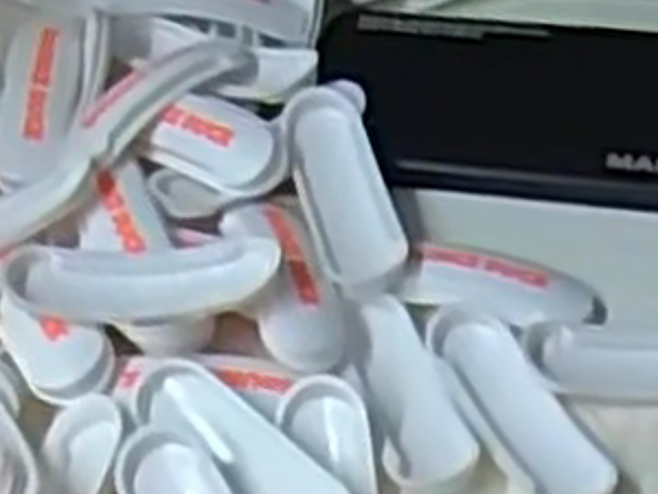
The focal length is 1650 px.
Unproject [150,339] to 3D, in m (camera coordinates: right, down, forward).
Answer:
(-0.046, 0.024, 0.425)

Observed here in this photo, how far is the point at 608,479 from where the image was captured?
0.395 meters

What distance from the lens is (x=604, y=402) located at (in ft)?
1.374

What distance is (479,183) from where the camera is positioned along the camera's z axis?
0.480 meters

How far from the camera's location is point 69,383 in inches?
16.55

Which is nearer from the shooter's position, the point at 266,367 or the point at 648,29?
the point at 266,367

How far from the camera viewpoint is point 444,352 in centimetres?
43.0

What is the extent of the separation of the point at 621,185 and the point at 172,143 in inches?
5.07

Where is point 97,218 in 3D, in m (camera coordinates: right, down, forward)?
(-0.063, -0.008, 0.447)

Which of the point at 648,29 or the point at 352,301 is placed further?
the point at 648,29

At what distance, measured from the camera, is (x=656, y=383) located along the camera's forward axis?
0.420m

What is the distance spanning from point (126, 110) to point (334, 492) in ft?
0.456

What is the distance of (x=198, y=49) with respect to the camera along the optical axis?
494 millimetres

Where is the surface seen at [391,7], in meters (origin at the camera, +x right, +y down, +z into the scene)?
(0.021, -0.079, 0.543)

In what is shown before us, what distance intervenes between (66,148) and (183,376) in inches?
3.54

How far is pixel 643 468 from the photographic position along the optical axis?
0.405 m

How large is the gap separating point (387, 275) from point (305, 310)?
0.086ft

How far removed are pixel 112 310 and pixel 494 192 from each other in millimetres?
121

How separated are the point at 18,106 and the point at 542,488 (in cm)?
19.9

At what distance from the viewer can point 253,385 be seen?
0.420m
